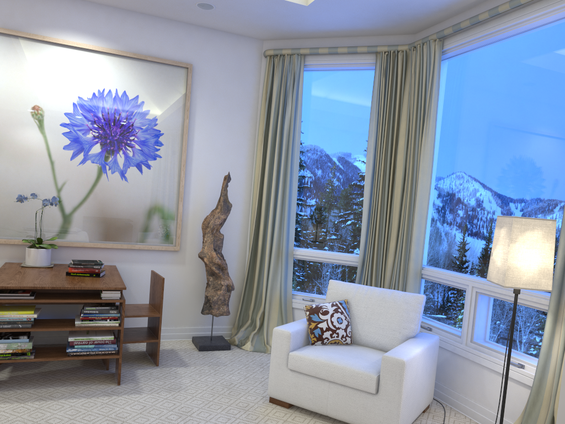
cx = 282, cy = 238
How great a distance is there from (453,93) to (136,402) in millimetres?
2803

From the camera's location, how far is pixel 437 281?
327 centimetres

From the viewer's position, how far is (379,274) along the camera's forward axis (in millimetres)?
3702

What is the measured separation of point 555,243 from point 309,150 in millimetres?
2025

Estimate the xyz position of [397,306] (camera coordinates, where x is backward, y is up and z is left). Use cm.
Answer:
(-291, -41, -68)

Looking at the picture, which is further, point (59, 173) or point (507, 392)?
point (59, 173)

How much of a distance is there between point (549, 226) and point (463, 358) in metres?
1.16

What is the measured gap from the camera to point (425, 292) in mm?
3384

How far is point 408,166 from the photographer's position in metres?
3.52

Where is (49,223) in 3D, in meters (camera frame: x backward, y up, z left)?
(-3.54, 0.11, 1.69)

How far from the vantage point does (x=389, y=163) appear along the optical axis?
12.0 feet

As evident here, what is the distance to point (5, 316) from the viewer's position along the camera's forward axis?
270 centimetres

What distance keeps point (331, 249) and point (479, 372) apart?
1500 mm

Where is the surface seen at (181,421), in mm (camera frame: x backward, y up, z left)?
(-2551, -956, 529)

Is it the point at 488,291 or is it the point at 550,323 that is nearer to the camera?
the point at 550,323

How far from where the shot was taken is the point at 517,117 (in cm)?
282

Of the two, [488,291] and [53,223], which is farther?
[53,223]

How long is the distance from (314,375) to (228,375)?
814mm

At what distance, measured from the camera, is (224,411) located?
107 inches

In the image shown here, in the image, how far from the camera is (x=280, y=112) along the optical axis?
391cm

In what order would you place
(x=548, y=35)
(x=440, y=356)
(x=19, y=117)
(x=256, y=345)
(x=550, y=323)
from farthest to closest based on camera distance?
(x=256, y=345), (x=19, y=117), (x=440, y=356), (x=548, y=35), (x=550, y=323)

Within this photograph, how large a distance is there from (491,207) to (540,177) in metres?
0.36

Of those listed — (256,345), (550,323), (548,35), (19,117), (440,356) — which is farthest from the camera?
(256,345)
